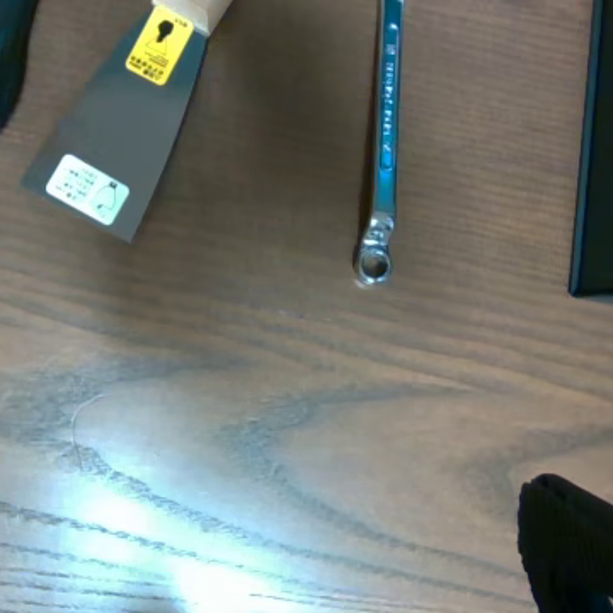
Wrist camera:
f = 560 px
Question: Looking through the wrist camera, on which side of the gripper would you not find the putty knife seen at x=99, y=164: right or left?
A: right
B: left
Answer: A

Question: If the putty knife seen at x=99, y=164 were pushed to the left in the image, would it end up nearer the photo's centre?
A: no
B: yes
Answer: A

